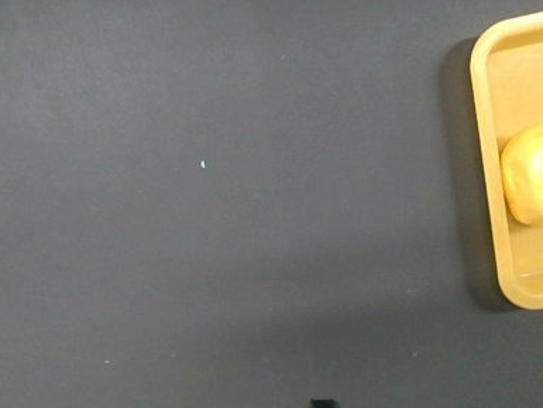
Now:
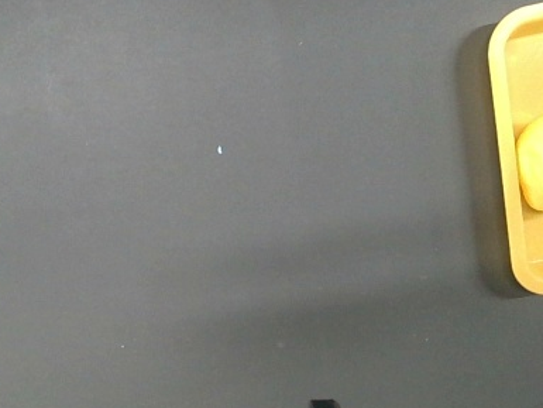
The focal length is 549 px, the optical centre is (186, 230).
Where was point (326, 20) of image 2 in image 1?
[308, 34]
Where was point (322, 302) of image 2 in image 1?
[308, 317]
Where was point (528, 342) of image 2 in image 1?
[517, 357]
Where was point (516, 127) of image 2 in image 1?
[500, 140]
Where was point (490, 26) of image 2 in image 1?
[472, 39]
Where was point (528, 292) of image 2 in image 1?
[516, 307]
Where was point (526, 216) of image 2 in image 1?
[512, 230]
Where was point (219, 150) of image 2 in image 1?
[202, 164]
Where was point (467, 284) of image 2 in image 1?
[454, 298]
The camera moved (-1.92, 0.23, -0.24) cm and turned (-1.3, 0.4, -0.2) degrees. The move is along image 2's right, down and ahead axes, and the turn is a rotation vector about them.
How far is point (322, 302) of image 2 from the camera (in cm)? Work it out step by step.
Match in image 1: (308, 317)
Lens distortion: small
Without the rotation = (308, 317) rotated by (1.3, -0.4, 0.2) degrees = (303, 305)
Shift in x = 303 − 322 = -19 px
Pixels from centre = 303 − 186 = 117 px
Depth = (focal length × move right − pixels from centre × move ahead) / shift = (549 × (-1.92) − 117 × (-0.24)) / (-19) = (-1054.08 − (-28.08)) / (-19) = -1026 / (-19) = 54.0 cm
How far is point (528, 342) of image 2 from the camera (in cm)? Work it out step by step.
Match in image 1: (517, 357)
Lens distortion: small
Without the rotation = (517, 357) rotated by (1.3, -0.4, 0.2) degrees = (510, 345)
Shift in x = 510 − 528 = -18 px
Pixels from centre = 510 − 186 = 324 px
Depth = (focal length × move right − pixels from centre × move ahead) / shift = (549 × (-1.92) − 324 × (-0.24)) / (-18) = (-1054.08 − (-77.76)) / (-18) = -976.32 / (-18) = 54.2 cm
